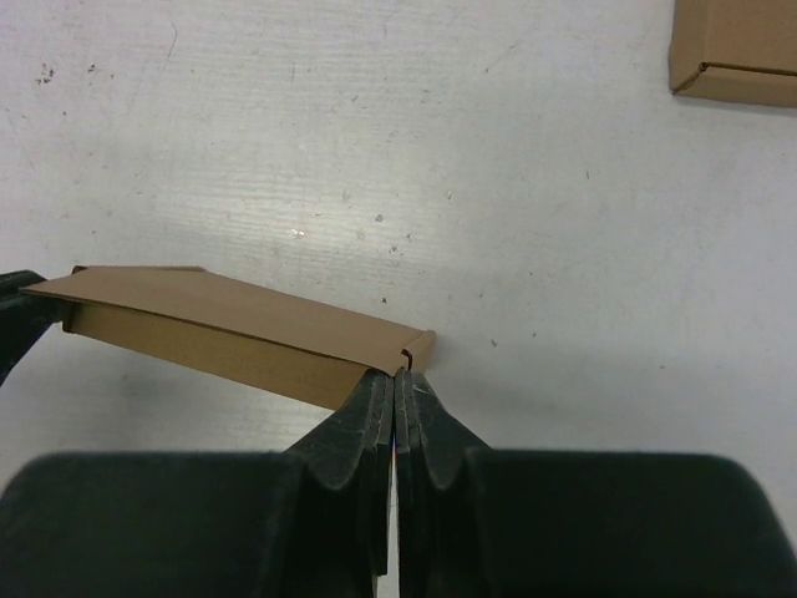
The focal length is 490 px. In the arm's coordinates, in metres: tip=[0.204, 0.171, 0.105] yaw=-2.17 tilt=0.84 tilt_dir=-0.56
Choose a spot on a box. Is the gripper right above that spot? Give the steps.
Box: pixel (237, 318)
Where the gripper would land: (395, 331)
Error right in the picture: about -0.054 m
Error up in the picture: about 0.010 m
Picture right, in the arm's axes = (cos(yaw), sin(yaw)) = (cos(-2.17), sin(-2.17)) = (-0.564, -0.826)
Picture up, in the arm's axes = (-sin(yaw), cos(yaw)) = (0.826, -0.564)
Move = error right * picture right + error up * picture up = -0.054 * (-0.564, -0.826) + 0.010 * (0.826, -0.564) = (0.039, 0.039) m
New position = tip + move = (0.204, 0.171) + (0.039, 0.039) = (0.243, 0.210) m
Distance to move = sqrt(0.039^2 + 0.039^2) = 0.055 m
Lined up (within 0.02 m)? 0.055 >= 0.02, so no
